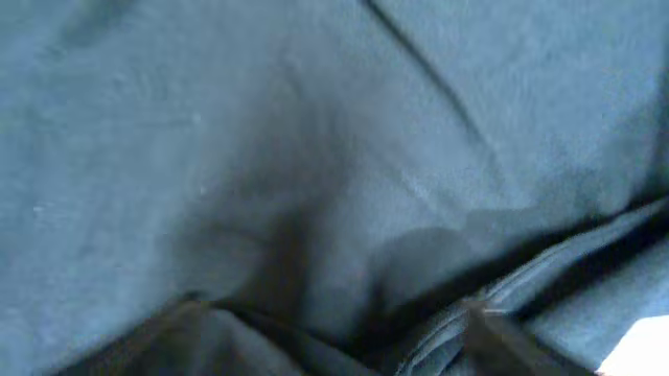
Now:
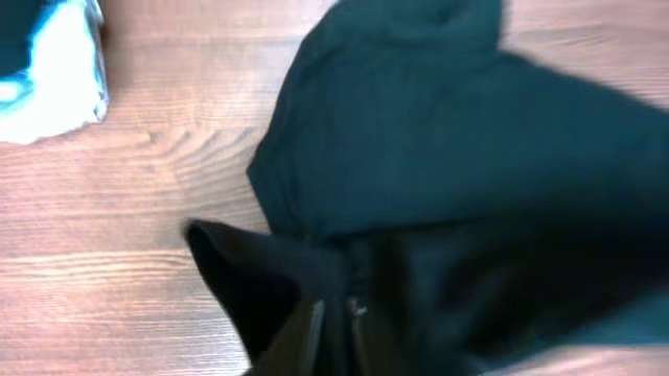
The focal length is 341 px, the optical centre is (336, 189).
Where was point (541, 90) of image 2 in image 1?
out of view
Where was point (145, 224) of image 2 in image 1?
out of view
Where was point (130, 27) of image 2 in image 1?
out of view
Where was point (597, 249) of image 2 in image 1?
out of view
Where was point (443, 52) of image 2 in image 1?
out of view
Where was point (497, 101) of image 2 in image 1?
out of view
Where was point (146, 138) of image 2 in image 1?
out of view
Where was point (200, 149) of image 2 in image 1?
out of view
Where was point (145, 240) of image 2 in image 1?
out of view
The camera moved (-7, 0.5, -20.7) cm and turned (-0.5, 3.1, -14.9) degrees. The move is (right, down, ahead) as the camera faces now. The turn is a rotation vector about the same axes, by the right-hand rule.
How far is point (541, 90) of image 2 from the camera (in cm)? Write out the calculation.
Same point in image 1: out of view, so can't triangulate
Estimated depth ~ 36.7 cm
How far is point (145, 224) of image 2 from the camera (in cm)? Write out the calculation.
Same point in image 1: out of view, so can't triangulate
Estimated depth ~ 35.5 cm
